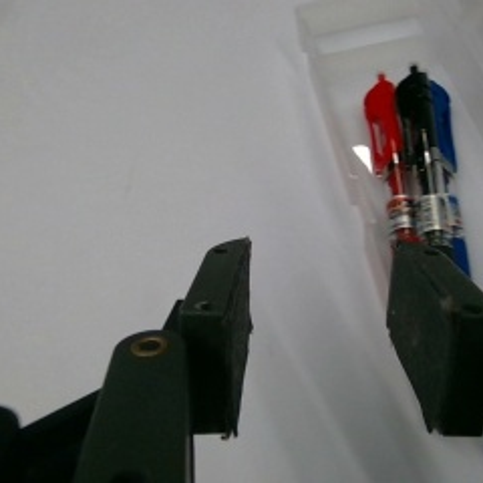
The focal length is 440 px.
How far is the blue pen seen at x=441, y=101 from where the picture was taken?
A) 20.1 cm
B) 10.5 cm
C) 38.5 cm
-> A) 20.1 cm
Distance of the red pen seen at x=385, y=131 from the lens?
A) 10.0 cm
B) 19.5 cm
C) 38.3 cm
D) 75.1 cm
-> B) 19.5 cm
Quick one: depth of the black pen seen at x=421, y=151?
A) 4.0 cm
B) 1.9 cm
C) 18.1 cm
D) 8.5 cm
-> C) 18.1 cm
